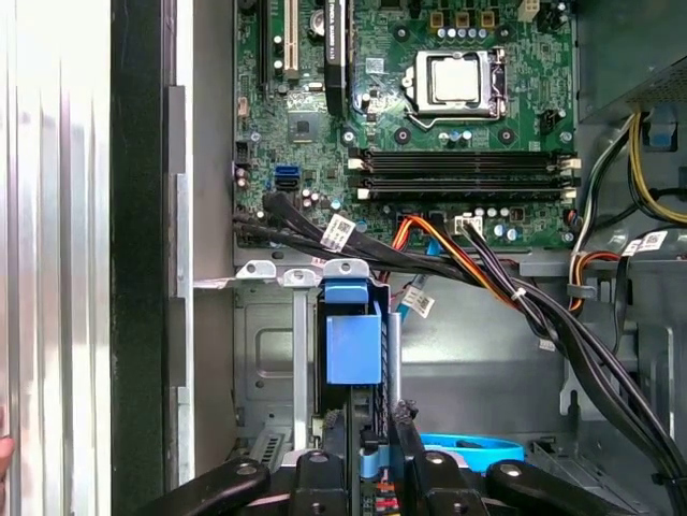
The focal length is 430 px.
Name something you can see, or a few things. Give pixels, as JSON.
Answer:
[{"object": "bundled cables", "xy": [482, 268]}]

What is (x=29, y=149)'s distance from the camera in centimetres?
31.9

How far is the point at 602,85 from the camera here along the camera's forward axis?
11.25 inches

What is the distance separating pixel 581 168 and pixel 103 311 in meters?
0.37

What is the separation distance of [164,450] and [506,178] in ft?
0.87

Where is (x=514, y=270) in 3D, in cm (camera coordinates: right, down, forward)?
(12.6, 0.6, 31.2)

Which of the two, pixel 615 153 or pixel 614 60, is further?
pixel 615 153

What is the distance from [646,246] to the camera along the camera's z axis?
0.23 m

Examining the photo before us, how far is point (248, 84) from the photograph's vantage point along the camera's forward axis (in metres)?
0.30

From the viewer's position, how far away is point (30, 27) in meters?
0.32

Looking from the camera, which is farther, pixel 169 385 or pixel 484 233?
pixel 484 233

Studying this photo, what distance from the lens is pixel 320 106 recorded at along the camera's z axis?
30.3 centimetres

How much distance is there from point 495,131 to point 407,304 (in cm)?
14.3

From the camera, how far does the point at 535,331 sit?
25.4 centimetres

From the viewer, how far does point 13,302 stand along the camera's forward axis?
0.32 metres

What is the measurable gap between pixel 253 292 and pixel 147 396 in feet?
0.56

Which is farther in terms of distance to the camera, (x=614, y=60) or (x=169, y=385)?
(x=614, y=60)

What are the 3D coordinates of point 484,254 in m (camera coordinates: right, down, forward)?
(0.085, -0.005, 0.255)
